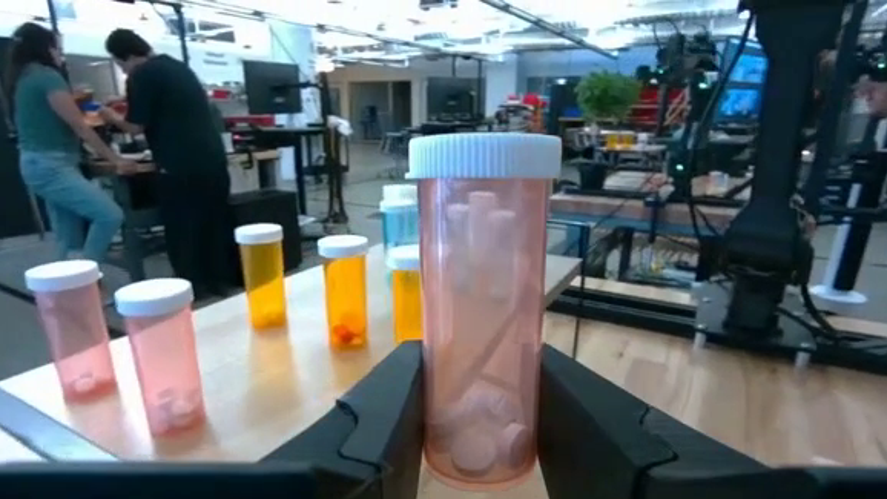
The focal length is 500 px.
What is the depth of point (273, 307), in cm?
30.6
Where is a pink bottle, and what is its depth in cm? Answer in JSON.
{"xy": [485, 174], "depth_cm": 8.0}
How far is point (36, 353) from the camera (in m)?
2.322
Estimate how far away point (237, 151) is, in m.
3.665
